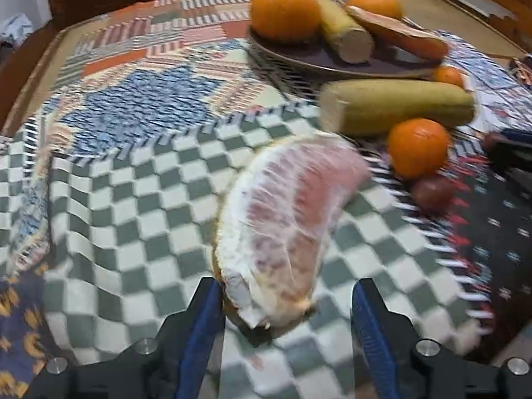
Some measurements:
To move the checked cloth at (133, 234) toward the middle of the image, do I slide it right or left? -> Right
Suppose the arm on whichever side of the frame is closer handles the checked cloth at (133, 234). Is that the left-side arm? -> Yes
